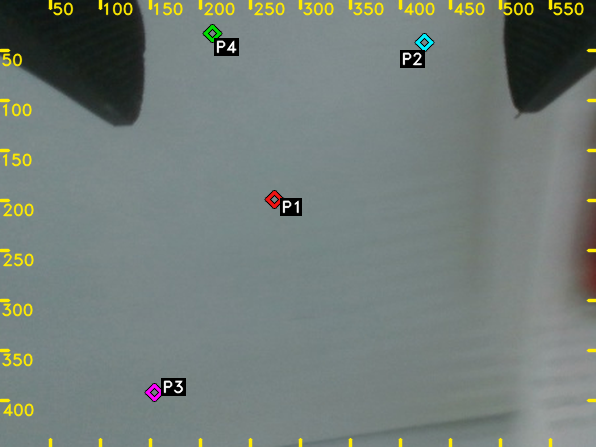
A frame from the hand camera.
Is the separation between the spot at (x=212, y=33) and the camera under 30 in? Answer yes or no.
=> yes
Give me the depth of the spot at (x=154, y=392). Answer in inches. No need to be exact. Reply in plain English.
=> Measured from the camera, the spot at (x=154, y=392) is 19 in away.
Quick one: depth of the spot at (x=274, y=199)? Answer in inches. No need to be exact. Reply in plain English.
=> The range from the camera to the spot at (x=274, y=199) is 16 in.
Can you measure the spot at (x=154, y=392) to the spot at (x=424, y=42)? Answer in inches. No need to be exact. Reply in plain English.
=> The spot at (x=154, y=392) and the spot at (x=424, y=42) are 13 in apart.
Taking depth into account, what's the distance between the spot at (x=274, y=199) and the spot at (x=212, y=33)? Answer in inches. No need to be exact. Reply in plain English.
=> The spot at (x=212, y=33) lies at a distance from the spot at (x=274, y=199) of about 4 in.
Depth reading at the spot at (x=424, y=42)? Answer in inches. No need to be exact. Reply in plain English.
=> The spot at (x=424, y=42) has a depth from the camera of 14 in.
